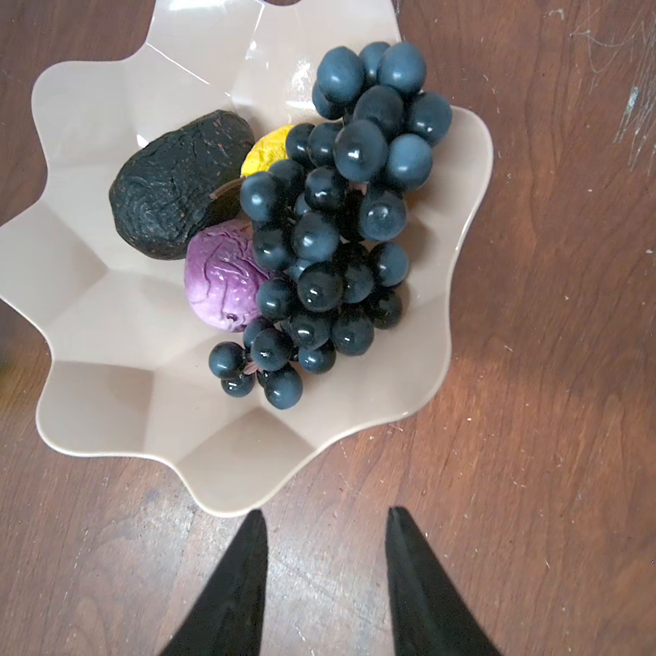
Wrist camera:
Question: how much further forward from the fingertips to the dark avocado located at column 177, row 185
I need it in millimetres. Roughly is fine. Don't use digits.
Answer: One hundred thirty-seven millimetres

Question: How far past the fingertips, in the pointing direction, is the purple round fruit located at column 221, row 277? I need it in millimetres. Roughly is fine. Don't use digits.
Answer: One hundred seven millimetres

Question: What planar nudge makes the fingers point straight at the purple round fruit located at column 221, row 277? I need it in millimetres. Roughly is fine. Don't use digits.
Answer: Left by forty-eight millimetres; up by twenty-four millimetres

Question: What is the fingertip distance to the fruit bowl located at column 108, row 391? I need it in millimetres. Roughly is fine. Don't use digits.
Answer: One hundred sixty-one millimetres

